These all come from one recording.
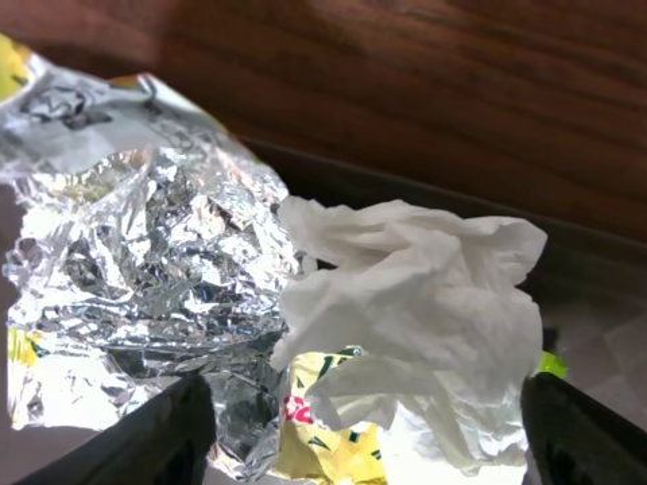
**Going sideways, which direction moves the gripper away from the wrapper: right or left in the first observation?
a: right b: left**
a: right

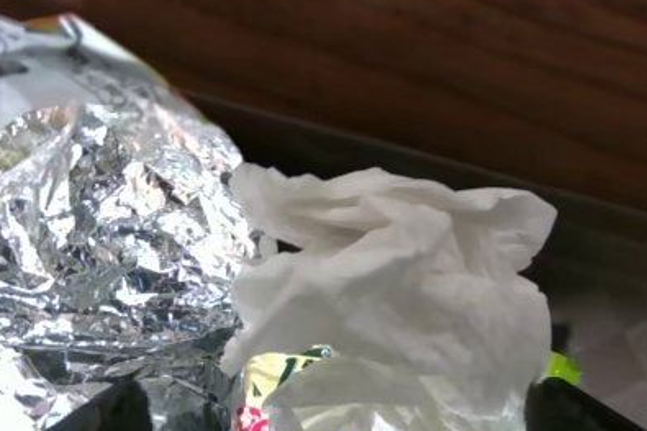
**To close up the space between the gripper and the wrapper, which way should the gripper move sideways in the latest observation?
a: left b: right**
a: left

